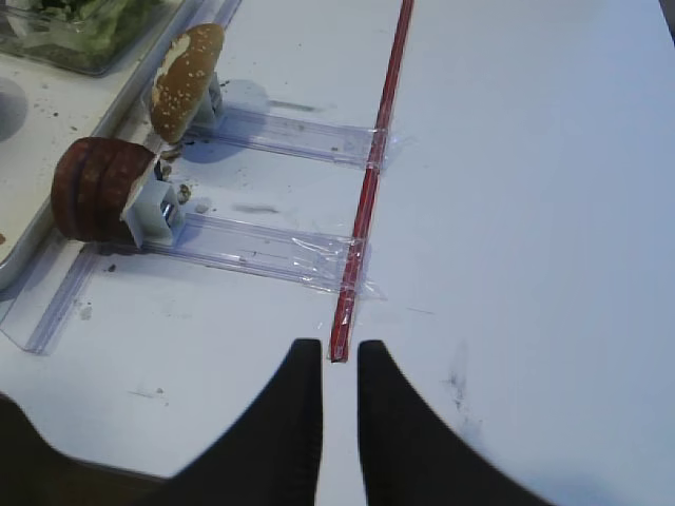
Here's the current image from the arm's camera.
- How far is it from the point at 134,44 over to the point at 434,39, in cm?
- roughly 27.0 cm
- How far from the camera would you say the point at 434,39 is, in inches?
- roughly 19.2 in
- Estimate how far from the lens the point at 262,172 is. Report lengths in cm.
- roughly 37.9 cm
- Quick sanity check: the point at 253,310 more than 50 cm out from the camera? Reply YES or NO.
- NO
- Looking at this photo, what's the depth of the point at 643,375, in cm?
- roughly 30.3 cm
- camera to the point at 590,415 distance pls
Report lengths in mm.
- roughly 288 mm
